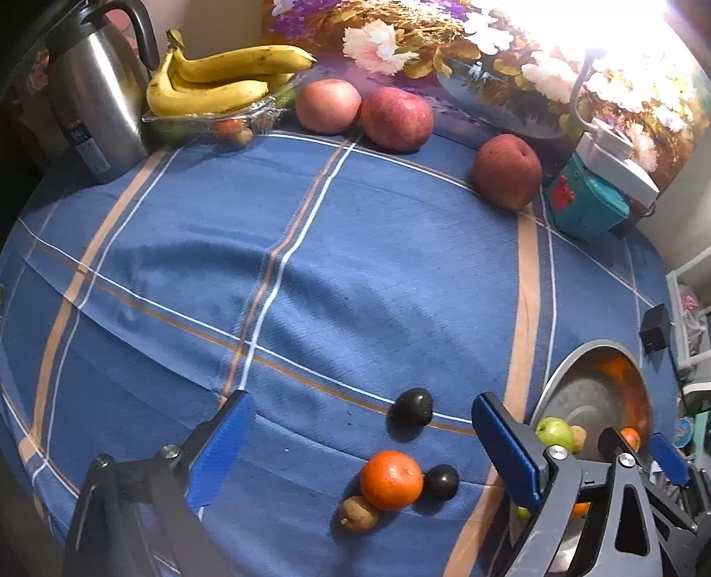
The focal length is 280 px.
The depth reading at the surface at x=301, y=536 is 5 inches.
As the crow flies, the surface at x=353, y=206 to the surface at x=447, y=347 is 6 inches.
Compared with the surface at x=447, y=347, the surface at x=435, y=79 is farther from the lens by 2 inches.
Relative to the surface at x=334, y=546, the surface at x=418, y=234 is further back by 4 inches.
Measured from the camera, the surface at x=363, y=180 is 10 inches away.
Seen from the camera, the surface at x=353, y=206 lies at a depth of 9 inches.
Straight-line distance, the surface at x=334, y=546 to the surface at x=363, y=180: 12 inches.
